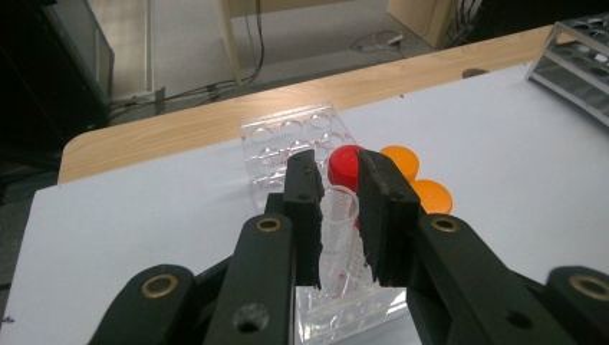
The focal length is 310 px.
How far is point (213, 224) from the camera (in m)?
0.268
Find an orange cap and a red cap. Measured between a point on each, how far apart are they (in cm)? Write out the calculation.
Orange cap: pixel (402, 155), depth ≈ 15.1 cm
Red cap: pixel (343, 157), depth ≈ 13.2 cm
Gap across the image ≈ 3.1 cm
Depth gap = 15.1 - 13.2 = 1.9 cm
Straight-line distance = √(gap across the image² + depth gap²) = √(3.1² + 1.9²) = 3.6 cm
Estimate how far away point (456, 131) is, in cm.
34.0
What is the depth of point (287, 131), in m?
0.242
